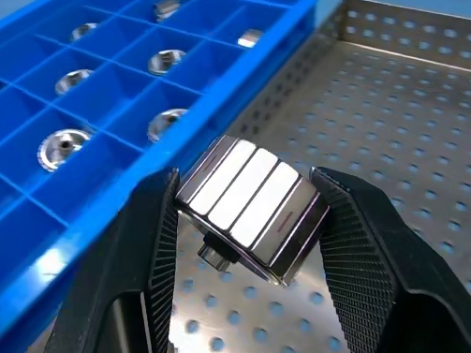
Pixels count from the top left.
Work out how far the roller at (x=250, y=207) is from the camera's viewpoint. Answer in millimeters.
85 mm.
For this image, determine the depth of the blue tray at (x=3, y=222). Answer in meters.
0.207 m.
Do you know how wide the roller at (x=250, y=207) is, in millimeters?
34 mm.
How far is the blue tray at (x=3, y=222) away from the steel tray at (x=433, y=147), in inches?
11.2 in.
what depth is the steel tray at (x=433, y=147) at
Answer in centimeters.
26.0 cm.
